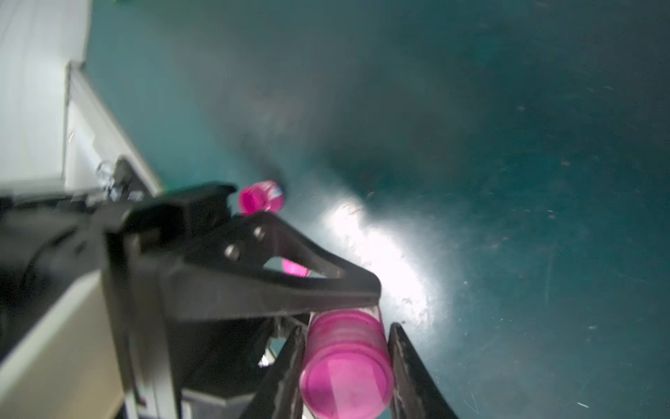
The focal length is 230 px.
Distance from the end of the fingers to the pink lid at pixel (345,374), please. About 18 millimetres
